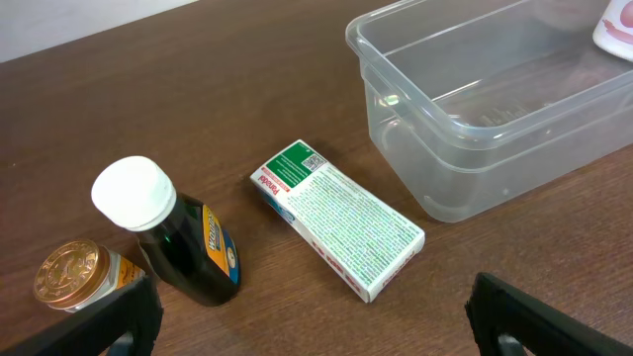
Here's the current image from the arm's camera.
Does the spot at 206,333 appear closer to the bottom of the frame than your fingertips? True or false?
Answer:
True.
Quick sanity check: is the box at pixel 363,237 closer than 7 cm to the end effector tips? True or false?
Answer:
False.
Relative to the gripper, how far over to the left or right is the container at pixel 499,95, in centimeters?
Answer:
16.6 cm to the right.
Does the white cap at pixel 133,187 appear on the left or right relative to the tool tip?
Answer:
Left.
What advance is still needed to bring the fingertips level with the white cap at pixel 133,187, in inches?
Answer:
2.0 in.
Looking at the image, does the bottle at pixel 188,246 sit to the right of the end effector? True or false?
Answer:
False.
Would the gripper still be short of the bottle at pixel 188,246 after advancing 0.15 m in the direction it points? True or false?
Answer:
False.
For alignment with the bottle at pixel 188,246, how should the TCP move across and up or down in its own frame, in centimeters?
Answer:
6.6 cm to the left, 3.1 cm down.
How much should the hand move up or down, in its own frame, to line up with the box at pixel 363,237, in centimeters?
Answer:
4.8 cm down.
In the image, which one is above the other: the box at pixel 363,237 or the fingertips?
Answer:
The box at pixel 363,237.
